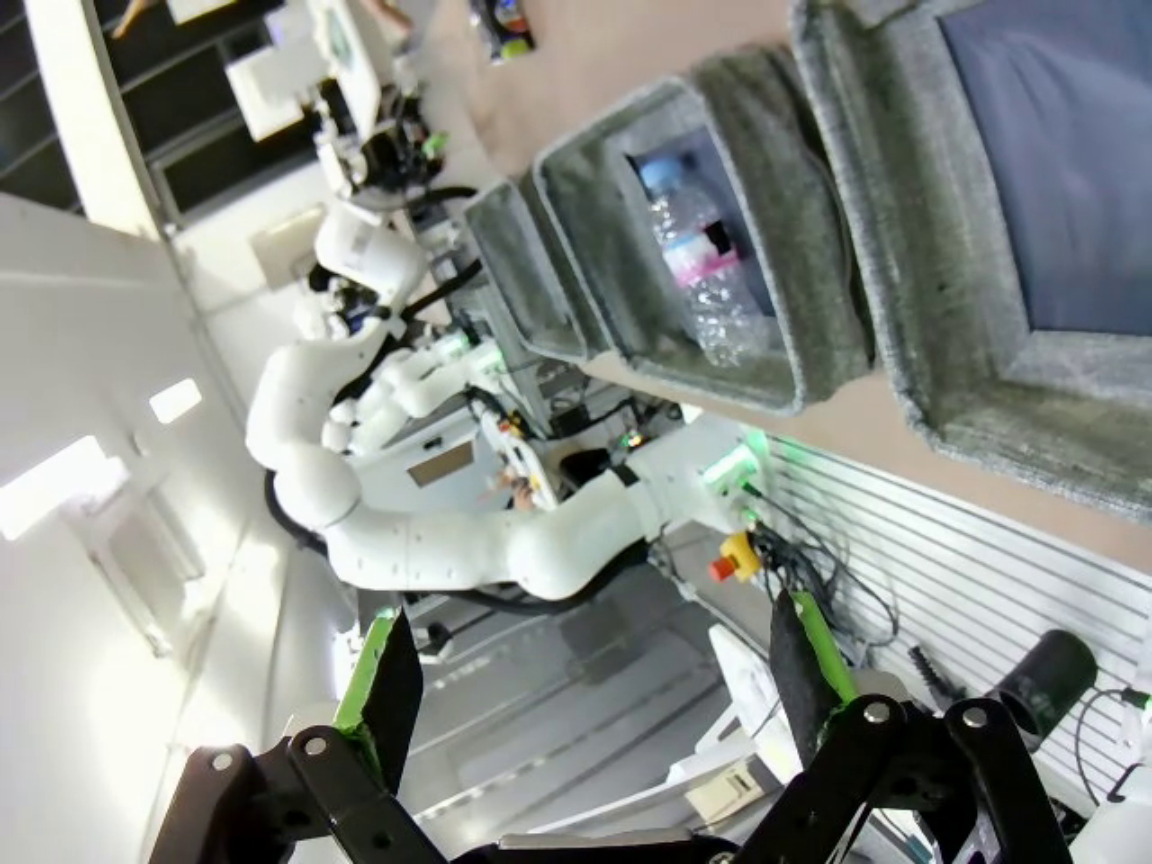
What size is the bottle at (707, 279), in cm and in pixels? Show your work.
True span ≈ 17.5 cm
Edges: (655, 160), (744, 363)
Span in pixels = √((744 − 655)² + (363 − 160)²) = 222 px
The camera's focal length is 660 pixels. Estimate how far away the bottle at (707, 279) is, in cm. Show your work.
Distance from the camera = focal length × true span ÷ span in pixels = 660 × 17.5 ÷ 222 = 52.0 cm
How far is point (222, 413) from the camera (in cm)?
494.2
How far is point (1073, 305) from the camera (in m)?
0.23
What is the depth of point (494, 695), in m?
4.26
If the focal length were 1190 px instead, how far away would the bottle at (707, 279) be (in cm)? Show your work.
Distance from the camera = focal length × true span ÷ span in pixels = 1190 × 17.5 ÷ 222 = 93.8 cm
